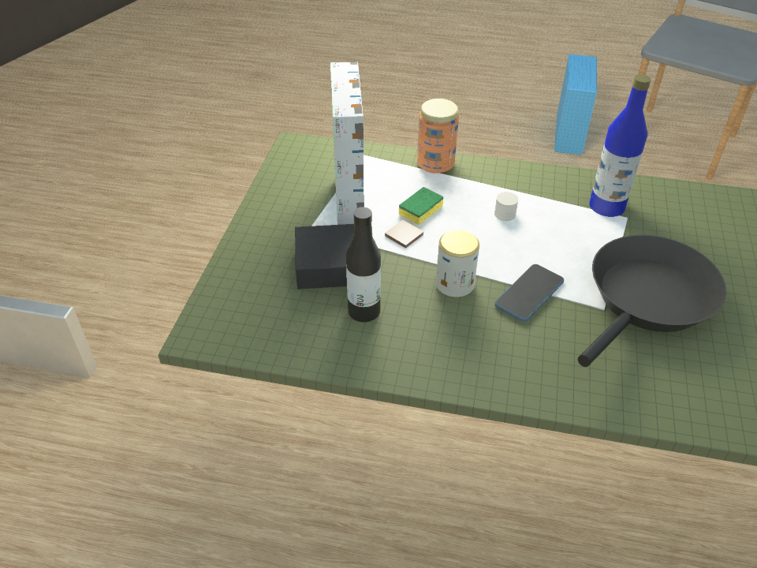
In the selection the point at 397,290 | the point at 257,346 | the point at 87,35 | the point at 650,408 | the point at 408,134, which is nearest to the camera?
the point at 650,408

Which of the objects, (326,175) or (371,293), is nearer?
(371,293)

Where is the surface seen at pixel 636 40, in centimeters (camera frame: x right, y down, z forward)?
(137.9, -129.9, 396.0)

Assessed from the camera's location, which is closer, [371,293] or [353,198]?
[371,293]

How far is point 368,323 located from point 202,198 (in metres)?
1.81

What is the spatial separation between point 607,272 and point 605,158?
0.24 m

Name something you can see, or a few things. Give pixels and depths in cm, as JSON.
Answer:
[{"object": "jar", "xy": [438, 136], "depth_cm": 159.7}, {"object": "box", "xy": [322, 255], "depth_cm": 139.9}]

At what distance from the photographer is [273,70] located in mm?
3712

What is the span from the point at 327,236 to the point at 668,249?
2.183ft

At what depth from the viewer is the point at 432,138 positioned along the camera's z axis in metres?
1.60

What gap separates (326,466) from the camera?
82.66 inches

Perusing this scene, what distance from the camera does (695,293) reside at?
1.40 meters

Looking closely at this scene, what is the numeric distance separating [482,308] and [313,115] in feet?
7.39

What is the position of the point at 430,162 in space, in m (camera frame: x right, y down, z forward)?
(0.117, -0.269, 1.649)

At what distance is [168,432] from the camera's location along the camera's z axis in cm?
217.8

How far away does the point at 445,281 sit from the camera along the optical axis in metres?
1.37

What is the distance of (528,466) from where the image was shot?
6.897 ft

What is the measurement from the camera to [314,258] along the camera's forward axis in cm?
139.3
